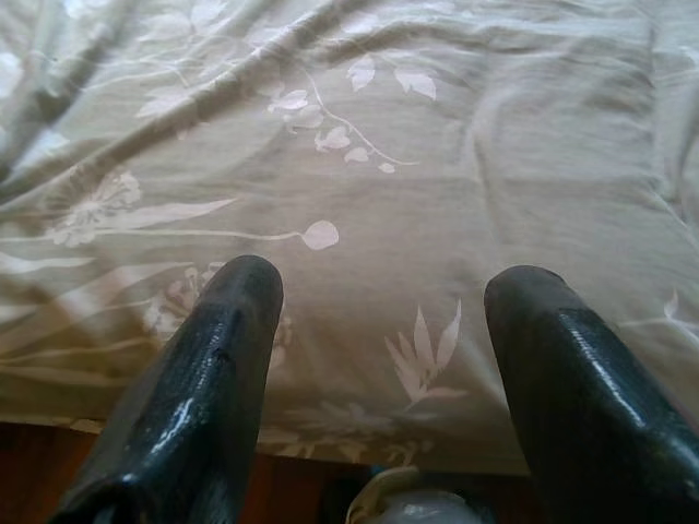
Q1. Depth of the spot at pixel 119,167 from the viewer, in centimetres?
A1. 28.4 centimetres

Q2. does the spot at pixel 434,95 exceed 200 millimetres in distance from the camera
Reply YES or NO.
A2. YES

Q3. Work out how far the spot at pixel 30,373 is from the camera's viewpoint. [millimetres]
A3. 262 millimetres

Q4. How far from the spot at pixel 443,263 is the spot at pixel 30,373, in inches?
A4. 10.2 inches

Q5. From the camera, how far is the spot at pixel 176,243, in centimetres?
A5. 26.8 centimetres

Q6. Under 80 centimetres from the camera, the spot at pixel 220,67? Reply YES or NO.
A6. YES

